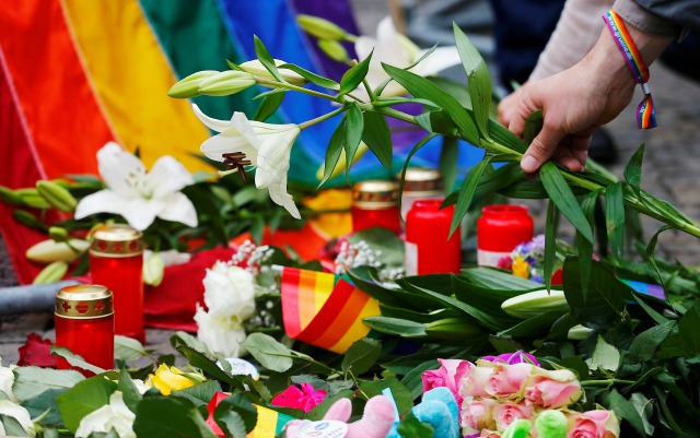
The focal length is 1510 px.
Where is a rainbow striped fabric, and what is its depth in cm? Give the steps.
Location: (324, 309)
Endpoints: (281, 288), (369, 331)
Size in pixels = √((369 - 281)² + (331 - 288)²) = 98 px
Actual size ≈ 10.5 cm
Distance from the camera = focal length · actual size / size in pixels = 1510 · 10.5 / 98 = 161.8 cm
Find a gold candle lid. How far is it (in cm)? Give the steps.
Location: (84, 302)
Endpoints: (56, 303), (112, 302)
Size in pixels = √((112 - 56)² + (303 - 302)²) = 56 px
Actual size ≈ 5.6 cm
Distance from the camera = focal length · actual size / size in pixels = 1510 · 5.6 / 56 = 151.0 cm
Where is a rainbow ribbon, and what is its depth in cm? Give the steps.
Location: (633, 67)
Endpoints: (611, 10), (653, 127)
Size in pixels = √((653 - 611)² + (127 - 10)²) = 124 px
Actual size ≈ 11.8 cm
Distance from the camera = focal length · actual size / size in pixels = 1510 · 11.8 / 124 = 143.7 cm
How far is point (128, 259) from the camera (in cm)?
174.1
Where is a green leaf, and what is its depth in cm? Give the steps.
Location: (475, 80)
Endpoints: (455, 23), (489, 139)
Size in pixels = √((489 - 455)² + (139 - 23)²) = 121 px
Actual size ≈ 11.6 cm
Distance from the camera = focal length · actual size / size in pixels = 1510 · 11.6 / 121 = 144.8 cm
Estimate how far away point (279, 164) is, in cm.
138.4
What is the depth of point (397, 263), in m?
1.873
